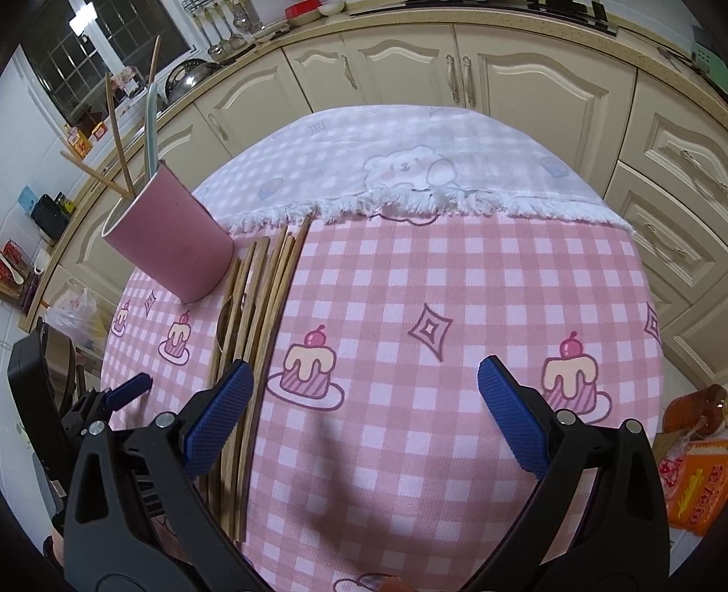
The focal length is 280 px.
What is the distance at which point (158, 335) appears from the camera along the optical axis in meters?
0.221

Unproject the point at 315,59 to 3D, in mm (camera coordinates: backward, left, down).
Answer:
(-794, 190, -821)

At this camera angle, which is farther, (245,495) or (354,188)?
(354,188)

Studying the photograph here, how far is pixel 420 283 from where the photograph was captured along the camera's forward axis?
0.170 m

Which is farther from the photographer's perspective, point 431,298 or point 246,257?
point 246,257

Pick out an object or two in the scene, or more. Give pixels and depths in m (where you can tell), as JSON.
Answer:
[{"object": "orange packet", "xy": [696, 491]}, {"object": "white bear cloth", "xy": [409, 159], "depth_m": 0.227}, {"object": "round table", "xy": [455, 254], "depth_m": 0.173}, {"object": "jar", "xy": [696, 410]}]

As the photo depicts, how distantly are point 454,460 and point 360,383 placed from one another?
67mm

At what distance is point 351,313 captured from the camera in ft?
0.570

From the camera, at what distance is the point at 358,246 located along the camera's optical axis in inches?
7.84

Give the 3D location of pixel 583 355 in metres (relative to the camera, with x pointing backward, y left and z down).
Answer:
(-0.116, -0.119, 0.041)

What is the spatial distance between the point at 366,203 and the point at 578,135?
1.797ft

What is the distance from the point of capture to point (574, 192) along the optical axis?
164mm

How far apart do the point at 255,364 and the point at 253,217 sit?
0.143 meters

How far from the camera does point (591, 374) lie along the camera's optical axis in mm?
109

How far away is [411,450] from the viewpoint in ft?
0.404

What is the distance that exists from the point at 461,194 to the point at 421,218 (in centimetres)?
3.6

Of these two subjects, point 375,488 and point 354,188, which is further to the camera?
point 354,188

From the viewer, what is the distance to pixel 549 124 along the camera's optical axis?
0.447 metres
